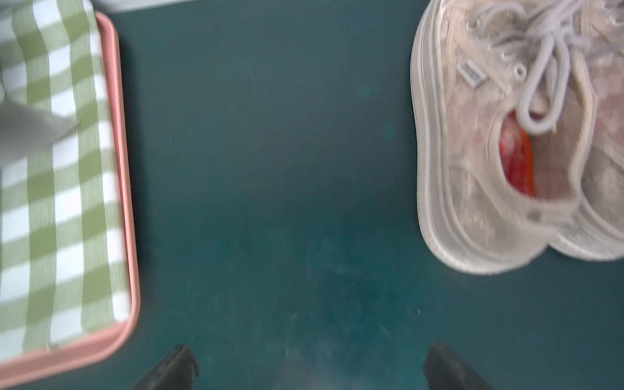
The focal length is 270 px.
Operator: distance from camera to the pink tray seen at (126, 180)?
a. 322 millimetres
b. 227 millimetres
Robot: b
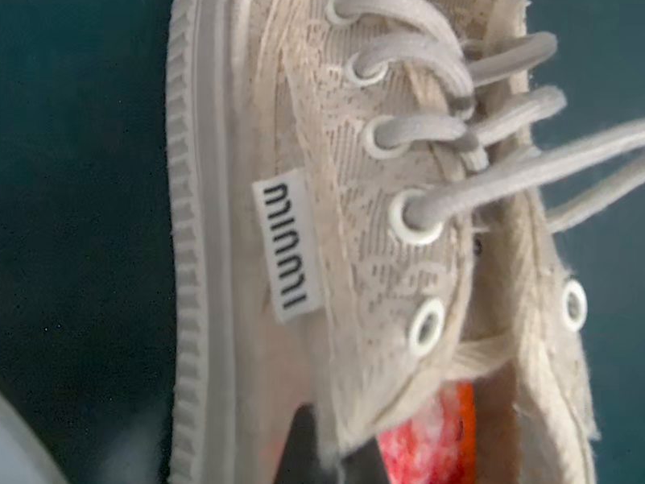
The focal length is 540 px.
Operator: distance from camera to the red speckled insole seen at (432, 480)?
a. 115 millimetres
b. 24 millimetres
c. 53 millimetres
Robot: a
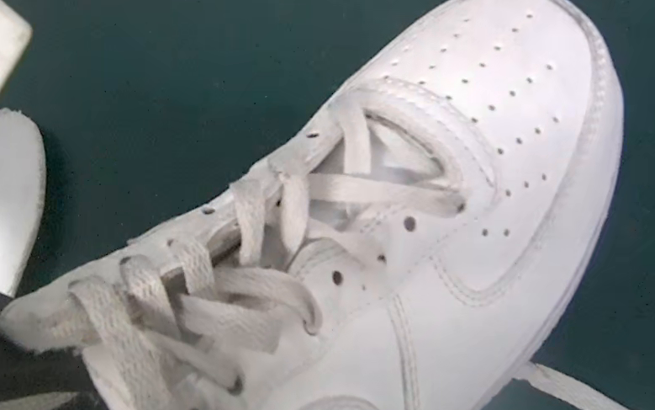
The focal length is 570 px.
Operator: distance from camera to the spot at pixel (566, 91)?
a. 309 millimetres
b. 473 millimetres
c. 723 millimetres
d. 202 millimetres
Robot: d
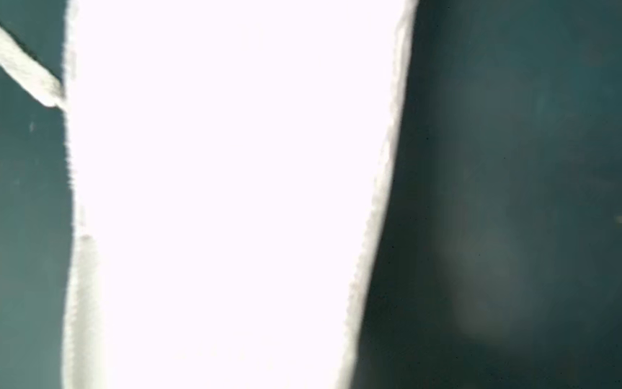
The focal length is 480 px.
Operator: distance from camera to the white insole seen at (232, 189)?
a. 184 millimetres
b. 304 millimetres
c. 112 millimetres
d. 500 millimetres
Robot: c
